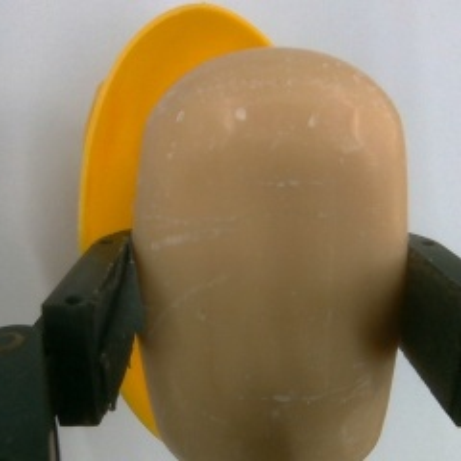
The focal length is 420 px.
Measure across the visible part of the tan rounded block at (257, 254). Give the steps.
Real size ~ 5.5 cm
Opposite edges: (137, 254), (404, 254)
Size in pixels = 404 - 137 = 267 px
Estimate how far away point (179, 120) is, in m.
0.077
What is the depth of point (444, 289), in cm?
7.7
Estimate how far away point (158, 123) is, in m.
0.080
